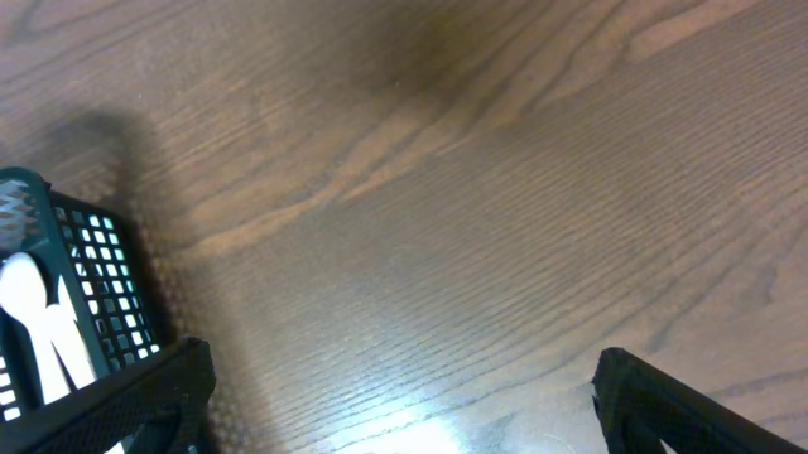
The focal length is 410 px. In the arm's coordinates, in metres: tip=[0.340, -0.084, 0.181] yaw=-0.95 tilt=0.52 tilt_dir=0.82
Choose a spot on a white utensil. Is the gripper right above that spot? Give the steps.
White utensil: at (23, 294)
Where the gripper would land: (433, 297)
Gap right in the picture ≈ -0.302 m
Gap up in the picture ≈ 0.000 m
Picture right, in the arm's axes = (cos(yaw), sin(yaw)) = (cos(-0.95), sin(-0.95)) = (0.582, -0.813)
Picture up, in the arm's axes = (-sin(yaw), cos(yaw)) = (0.813, 0.582)
Move = gap right × picture right + gap up × picture up = -0.302 × (0.582, -0.813) + 0.000 × (0.813, 0.582) = (-0.176, 0.246) m
New position = tip + move = (0.340, -0.084) + (-0.176, 0.246) = (0.164, 0.162) m
Length of the move = √((-0.176)² + 0.246²) = 0.302 m
Lined up (within 0.02 m)? 0.302 ≥ 0.02, so no
